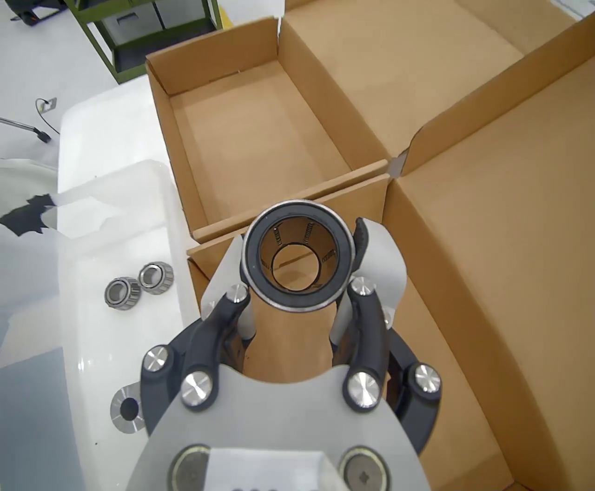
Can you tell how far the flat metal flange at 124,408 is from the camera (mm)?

That's 178 mm.

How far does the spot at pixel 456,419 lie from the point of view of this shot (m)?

The camera is 0.196 m from the spot at pixel 456,419.

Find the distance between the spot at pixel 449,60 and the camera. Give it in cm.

The depth is 23.6 cm.

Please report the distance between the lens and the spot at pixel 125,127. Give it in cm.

Looks like 36.1 cm.

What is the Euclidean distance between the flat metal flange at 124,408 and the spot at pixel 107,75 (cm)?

205.6 cm

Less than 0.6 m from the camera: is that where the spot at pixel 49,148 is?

No

